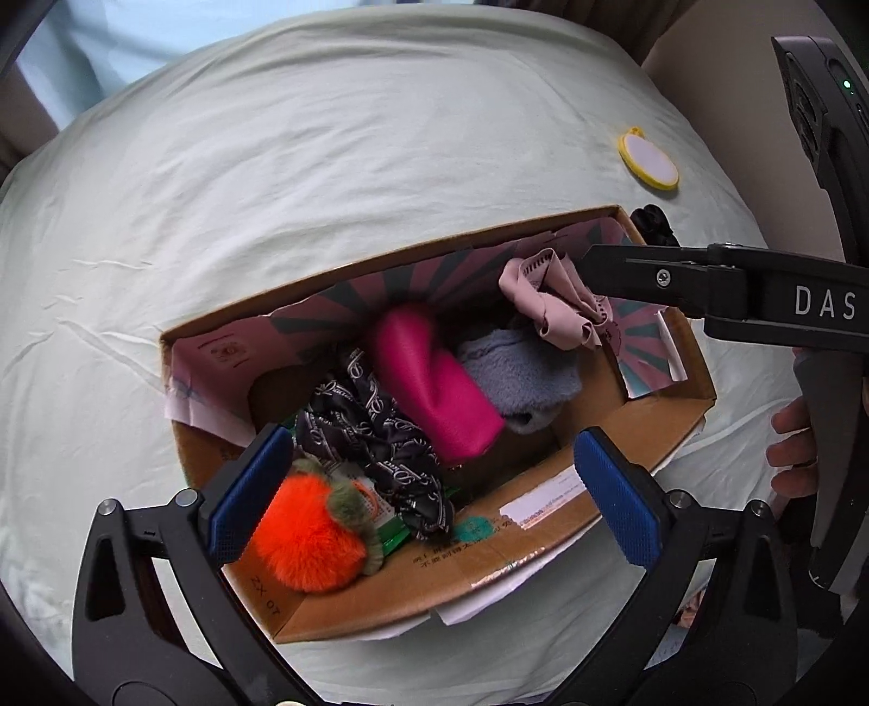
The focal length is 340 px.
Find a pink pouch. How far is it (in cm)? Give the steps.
Pixel: (414, 369)
Edges: (383, 315), (478, 455)
Size in the image = √((478 − 383)² + (455 − 315)²) = 169 px
Real size ≈ 9.6 cm
Depth = focal length × real size ÷ size in the image = 340 × 9.6 ÷ 169 = 19.3 cm
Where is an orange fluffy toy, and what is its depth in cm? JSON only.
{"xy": [312, 555], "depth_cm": 13.6}
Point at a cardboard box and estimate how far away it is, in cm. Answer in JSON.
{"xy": [417, 579], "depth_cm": 14.0}
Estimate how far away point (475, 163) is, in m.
0.321
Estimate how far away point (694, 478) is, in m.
0.254
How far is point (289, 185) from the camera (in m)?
0.279
